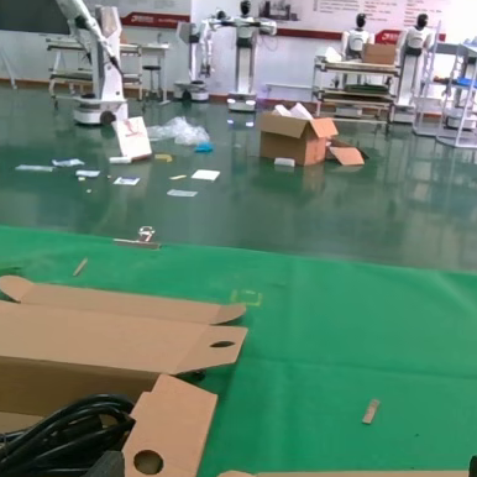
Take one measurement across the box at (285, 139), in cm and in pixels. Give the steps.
Real span ~ 56.1 cm
Opposite edges: (260, 137), (326, 143)
Apparent span = sqrt((326 - 260)**2 + (143 - 137)**2) = 66 px
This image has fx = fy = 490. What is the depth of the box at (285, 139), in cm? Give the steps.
Distance = focal length * real span / apparent span = 490 * 56.1 / 66 = 416.5 cm
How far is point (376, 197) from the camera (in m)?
3.507
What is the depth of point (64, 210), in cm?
289.5
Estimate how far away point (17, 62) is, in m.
5.696
